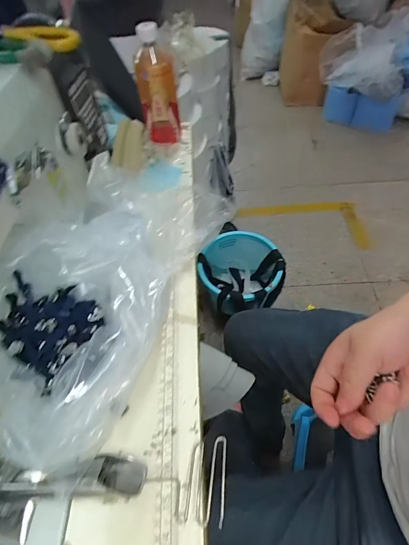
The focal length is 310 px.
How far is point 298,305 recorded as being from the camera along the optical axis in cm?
120.5

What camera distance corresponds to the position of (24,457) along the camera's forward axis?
0.26 metres

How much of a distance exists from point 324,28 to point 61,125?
1.63m

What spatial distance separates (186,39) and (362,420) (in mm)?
931

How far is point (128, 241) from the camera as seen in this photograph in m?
0.41

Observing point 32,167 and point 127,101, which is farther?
point 127,101

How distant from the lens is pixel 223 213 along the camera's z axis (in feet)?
4.29

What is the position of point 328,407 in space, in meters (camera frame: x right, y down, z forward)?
(0.122, 0.133, 0.307)

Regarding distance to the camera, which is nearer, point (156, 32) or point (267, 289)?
point (156, 32)

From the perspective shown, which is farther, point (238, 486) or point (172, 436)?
point (238, 486)

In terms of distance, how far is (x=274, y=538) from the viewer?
1.327ft

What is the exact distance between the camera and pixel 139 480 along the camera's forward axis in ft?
0.91

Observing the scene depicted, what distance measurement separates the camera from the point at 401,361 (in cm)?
28.7

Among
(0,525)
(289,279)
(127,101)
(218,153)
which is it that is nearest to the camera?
(0,525)

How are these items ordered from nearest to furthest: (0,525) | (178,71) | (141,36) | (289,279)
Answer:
(0,525) < (141,36) < (178,71) < (289,279)

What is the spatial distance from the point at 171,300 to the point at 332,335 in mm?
309

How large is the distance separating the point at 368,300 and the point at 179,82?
0.97 m

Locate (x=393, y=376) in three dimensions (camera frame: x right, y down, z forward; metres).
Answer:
(0.177, 0.097, 0.294)

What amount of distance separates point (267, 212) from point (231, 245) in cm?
43.6

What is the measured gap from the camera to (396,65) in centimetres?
155.0

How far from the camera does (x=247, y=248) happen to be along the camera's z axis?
108.1 cm

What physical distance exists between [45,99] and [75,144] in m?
0.06

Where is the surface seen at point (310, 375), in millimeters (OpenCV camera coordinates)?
(178, 174, 526)
